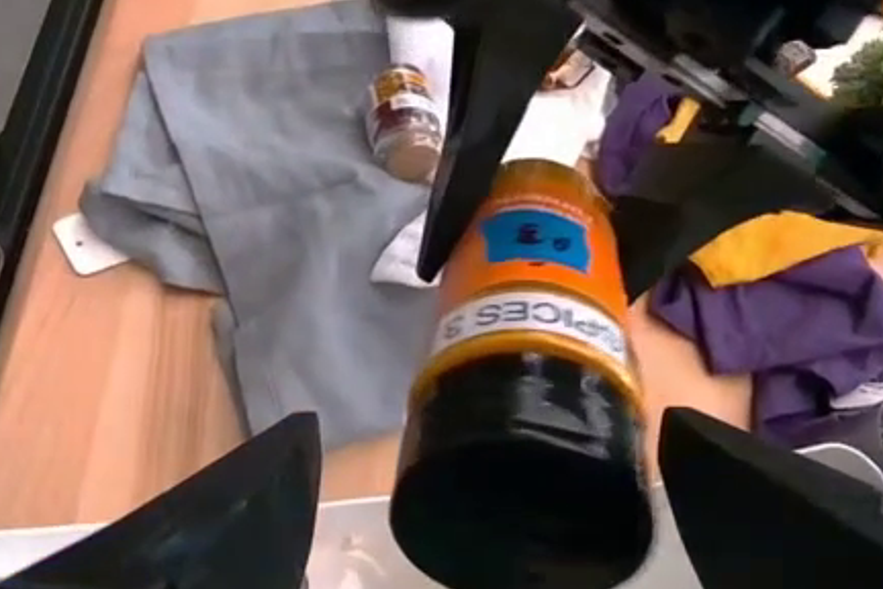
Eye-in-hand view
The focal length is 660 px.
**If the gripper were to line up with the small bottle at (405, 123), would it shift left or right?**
The small bottle at (405, 123)? left.

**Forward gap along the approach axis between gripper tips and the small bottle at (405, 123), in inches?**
Around 11.3 in forward.

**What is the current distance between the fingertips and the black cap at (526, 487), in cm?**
It's 1.0 cm.

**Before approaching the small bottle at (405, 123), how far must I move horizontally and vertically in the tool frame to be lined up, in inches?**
It's 0.7 in left and 1.4 in up.

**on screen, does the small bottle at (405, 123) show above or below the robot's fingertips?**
The small bottle at (405, 123) appears above the robot's fingertips in the picture.

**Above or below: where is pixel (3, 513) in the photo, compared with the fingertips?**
In the photo, pixel (3, 513) is below the fingertips.

